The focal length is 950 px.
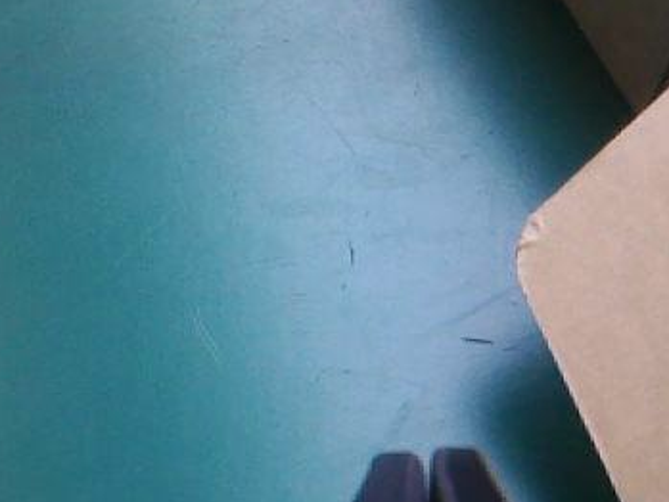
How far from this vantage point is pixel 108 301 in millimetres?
306

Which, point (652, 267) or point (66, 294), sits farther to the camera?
point (66, 294)

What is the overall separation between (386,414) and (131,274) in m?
0.093

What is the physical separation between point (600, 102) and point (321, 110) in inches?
3.88

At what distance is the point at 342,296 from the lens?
30.4 centimetres

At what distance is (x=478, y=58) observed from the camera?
13.31 inches

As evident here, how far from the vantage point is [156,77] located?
0.337 meters

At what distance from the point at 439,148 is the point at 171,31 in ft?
0.341

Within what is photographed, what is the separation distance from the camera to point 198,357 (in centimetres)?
29.8

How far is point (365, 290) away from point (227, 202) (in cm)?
5.5

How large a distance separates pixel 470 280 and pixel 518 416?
4.7 centimetres

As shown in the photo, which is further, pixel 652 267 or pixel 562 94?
pixel 562 94

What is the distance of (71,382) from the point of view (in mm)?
296

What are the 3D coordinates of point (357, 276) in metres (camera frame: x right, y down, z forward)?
(0.007, 0.008, 0.307)

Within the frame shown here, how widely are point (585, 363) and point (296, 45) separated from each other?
16.9 centimetres

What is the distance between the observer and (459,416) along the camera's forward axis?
28.8 centimetres

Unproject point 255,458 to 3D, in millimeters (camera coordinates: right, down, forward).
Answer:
(-23, 62, 285)

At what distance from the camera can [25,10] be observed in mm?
348

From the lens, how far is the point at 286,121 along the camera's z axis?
0.330 m

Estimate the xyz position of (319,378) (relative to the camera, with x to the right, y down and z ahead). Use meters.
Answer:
(-0.005, 0.040, 0.294)
